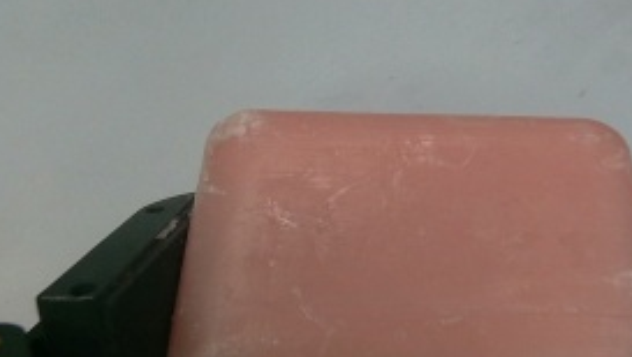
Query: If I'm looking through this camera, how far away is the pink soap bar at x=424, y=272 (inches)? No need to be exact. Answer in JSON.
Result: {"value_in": 3}
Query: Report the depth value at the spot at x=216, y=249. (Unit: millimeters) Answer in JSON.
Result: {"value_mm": 77}
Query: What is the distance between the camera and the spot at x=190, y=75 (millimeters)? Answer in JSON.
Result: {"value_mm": 163}
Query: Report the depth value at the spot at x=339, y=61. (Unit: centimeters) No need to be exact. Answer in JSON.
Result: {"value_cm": 16}
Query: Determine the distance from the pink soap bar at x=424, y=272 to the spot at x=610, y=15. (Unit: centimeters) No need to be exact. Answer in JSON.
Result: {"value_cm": 14}
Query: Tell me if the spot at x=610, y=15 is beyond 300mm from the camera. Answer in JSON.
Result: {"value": false}
